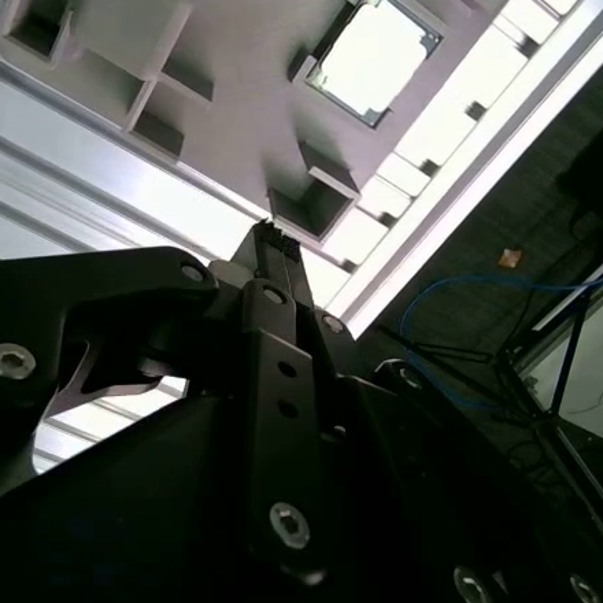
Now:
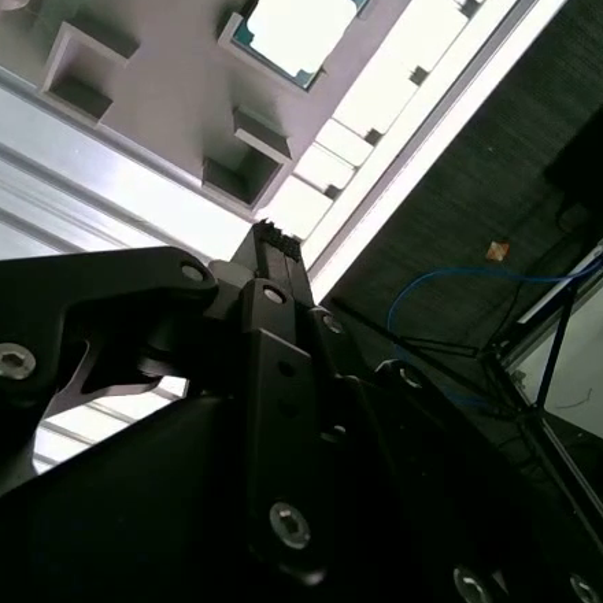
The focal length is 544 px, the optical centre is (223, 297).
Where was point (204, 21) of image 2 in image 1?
[279, 63]
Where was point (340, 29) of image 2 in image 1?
[409, 71]
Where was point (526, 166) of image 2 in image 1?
[540, 175]
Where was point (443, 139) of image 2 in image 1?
[498, 171]
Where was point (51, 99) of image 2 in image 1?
[134, 138]
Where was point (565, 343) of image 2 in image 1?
[578, 349]
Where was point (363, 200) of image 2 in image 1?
[417, 229]
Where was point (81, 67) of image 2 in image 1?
[158, 105]
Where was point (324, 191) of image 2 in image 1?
[379, 218]
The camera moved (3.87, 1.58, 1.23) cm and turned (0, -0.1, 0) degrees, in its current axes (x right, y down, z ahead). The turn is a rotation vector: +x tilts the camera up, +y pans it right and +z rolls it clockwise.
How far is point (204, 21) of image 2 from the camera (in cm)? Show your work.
Same point in image 1: (279, 63)
Lens distortion: small
Without the rotation = (279, 63) rotated by (0, 0.1, 0) degrees = (280, 63)
Parallax in x = 280 - 204 = 76 px
Pixels from centre = 280 - 223 = 57 px
Depth = (focal length * move right - pixels from centre * move ahead) / parallax = (544 * 3.87 - 57 * 1.23) / 76 = (2105.28 - 70.11) / 76 = 2035.17 / 76 = 26.8 cm
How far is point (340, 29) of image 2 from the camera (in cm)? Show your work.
Same point in image 1: (409, 71)
Lens distortion: small
Without the rotation = (409, 71) rotated by (0, 0.1, 0) degrees = (410, 71)
Parallax in x = 410 - 340 = 70 px
Pixels from centre = 410 - 223 = 187 px
Depth = (focal length * move right - pixels from centre * move ahead) / parallax = (544 * 3.87 - 187 * 1.23) / 70 = (2105.28 - 230.01) / 70 = 1875.27 / 70 = 26.8 cm
